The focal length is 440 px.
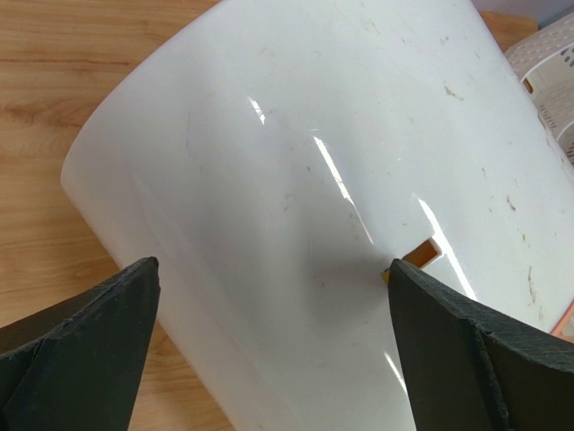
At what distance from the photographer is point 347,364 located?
0.523ft

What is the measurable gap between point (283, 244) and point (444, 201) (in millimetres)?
59

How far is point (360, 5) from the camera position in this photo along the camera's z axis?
0.156 metres

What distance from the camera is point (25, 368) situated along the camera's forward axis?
6.9 cm

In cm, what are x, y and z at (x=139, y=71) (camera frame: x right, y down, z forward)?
(-5.2, -5.1, 15.3)

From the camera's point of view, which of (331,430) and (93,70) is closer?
(331,430)

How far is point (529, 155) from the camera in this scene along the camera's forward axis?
0.177m

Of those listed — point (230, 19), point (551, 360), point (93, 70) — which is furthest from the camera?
point (93, 70)

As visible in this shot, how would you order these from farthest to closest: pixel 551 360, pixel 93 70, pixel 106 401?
pixel 93 70 > pixel 106 401 > pixel 551 360

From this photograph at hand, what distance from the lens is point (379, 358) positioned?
6.20 inches

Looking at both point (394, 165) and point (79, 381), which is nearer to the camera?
point (79, 381)

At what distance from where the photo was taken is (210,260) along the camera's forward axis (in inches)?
6.36

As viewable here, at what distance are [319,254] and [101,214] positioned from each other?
0.096 m

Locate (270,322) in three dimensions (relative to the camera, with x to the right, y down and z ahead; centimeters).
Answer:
(-0.6, 3.9, 16.2)

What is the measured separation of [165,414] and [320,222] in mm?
253

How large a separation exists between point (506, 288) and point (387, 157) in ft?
0.215

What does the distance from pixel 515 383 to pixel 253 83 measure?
0.379 feet

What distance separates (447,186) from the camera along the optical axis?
0.515 feet

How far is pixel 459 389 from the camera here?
0.093 metres

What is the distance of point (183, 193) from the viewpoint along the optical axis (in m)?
0.157

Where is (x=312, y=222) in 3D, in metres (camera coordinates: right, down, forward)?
(0.009, 0.003, 0.152)

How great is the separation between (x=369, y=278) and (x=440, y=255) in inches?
1.04
